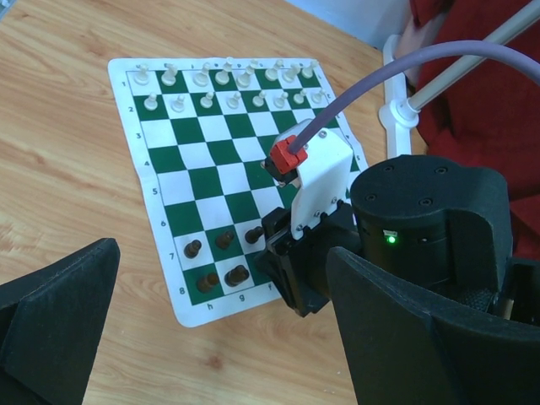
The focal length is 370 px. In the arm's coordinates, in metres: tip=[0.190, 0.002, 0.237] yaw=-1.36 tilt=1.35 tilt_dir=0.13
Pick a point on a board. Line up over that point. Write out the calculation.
Board: pixel (199, 147)
Where the gripper would land: (142, 326)
Offset right in the image ~ 0.045 m
Offset up in the image ~ 0.211 m
Image right, in the arm's axes = (cos(yaw), sin(yaw)) = (cos(-1.36), sin(-1.36)) = (0.209, -0.978)
Image up, in the arm's axes = (-sin(yaw), cos(yaw)) = (0.978, 0.209)
Move = offset right * image right + offset up * image up = 0.045 * (0.209, -0.978) + 0.211 * (0.978, 0.209) = (0.216, 0.000) m
Goal = tip + move = (0.190, 0.002) + (0.216, 0.000) = (0.406, 0.002) m
Length of the move = sqrt(0.216**2 + 0.000**2) = 0.216 m
Lined up to begin with (within 0.02 m)? 0.216 >= 0.02, so no
